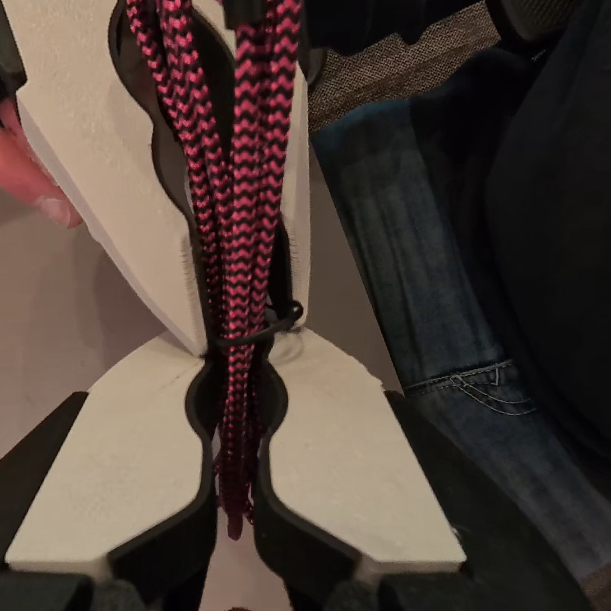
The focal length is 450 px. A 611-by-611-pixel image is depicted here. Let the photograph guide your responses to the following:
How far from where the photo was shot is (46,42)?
9.1cm

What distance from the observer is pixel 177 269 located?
3.70 inches

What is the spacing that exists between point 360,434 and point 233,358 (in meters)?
0.033

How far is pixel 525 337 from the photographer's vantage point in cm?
36.4

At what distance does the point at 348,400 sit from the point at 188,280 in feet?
0.137

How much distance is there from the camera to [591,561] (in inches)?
16.60

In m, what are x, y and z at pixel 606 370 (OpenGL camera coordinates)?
(0.188, -0.045, -0.320)

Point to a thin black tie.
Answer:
(252, 338)

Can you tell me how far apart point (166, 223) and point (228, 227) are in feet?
0.047

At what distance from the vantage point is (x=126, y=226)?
92 millimetres

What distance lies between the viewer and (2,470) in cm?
6.7

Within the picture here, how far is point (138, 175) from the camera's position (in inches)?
3.62

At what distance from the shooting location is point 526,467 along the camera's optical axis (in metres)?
0.398

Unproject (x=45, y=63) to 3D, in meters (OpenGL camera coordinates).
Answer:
(-0.053, 0.049, -0.090)

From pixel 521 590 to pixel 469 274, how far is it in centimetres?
34.0
